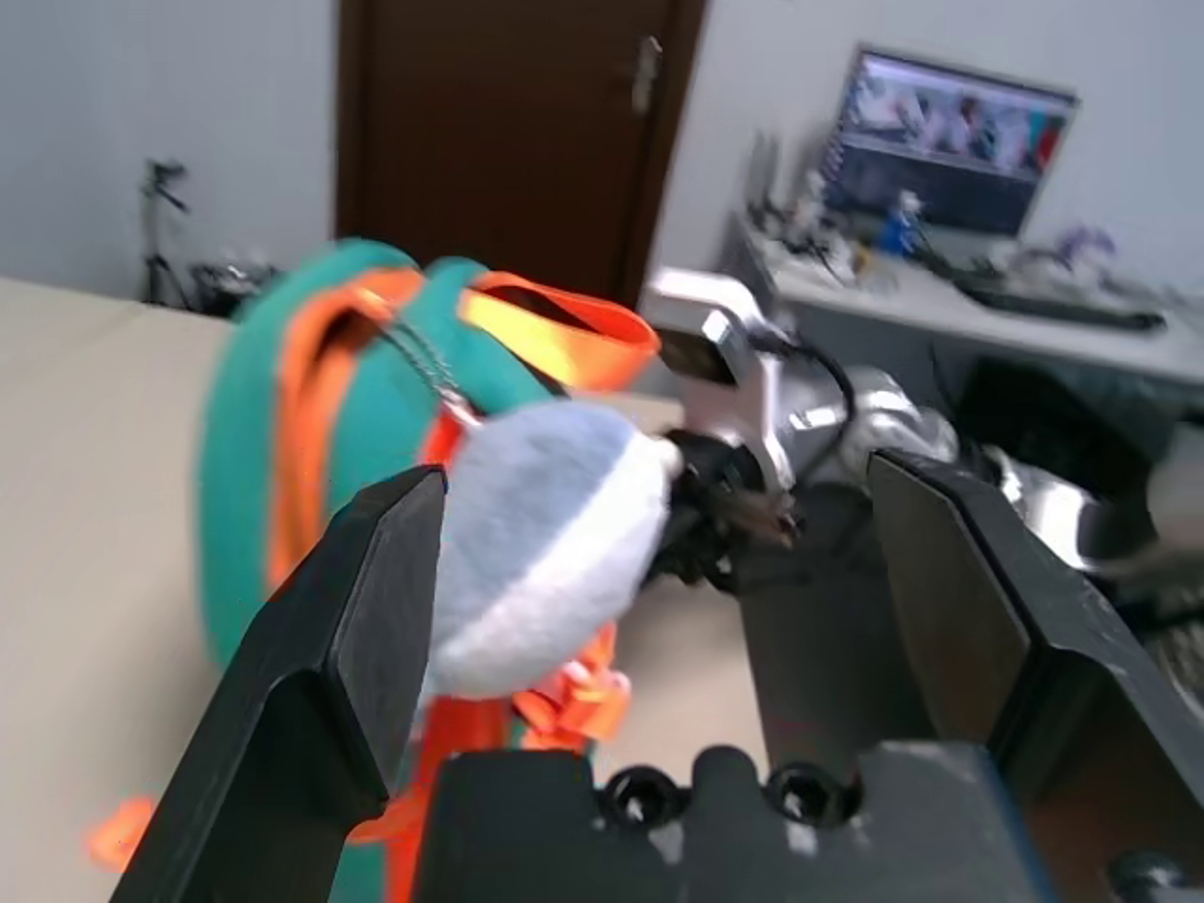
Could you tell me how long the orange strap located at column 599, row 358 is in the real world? About 2.8 inches
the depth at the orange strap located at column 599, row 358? About 10.9 inches
